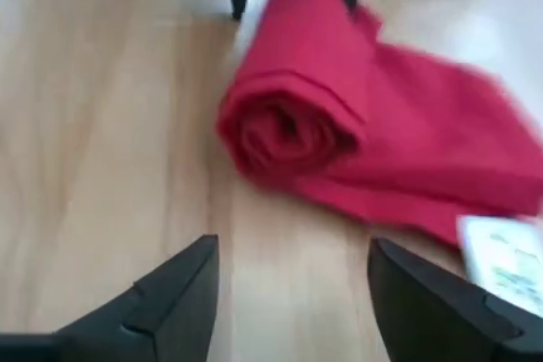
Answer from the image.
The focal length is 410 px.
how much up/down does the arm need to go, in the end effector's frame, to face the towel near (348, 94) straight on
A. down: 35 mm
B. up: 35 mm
B. up: 35 mm
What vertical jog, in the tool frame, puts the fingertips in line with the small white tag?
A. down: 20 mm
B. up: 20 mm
A. down: 20 mm
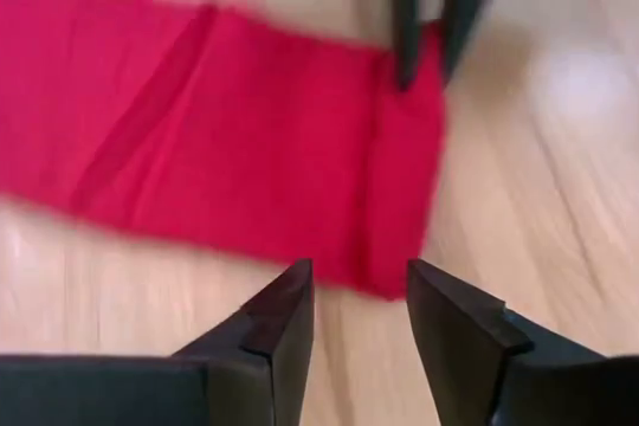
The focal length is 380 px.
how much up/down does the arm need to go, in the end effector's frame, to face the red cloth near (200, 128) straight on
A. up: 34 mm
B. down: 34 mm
A. up: 34 mm
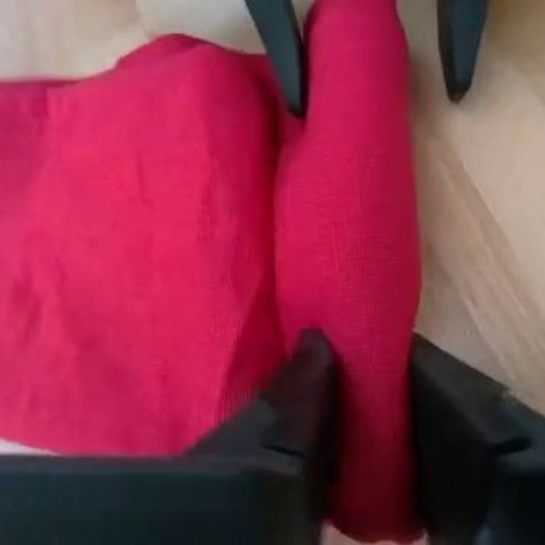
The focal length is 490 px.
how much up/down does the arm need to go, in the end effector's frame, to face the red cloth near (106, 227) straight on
up: 19 mm
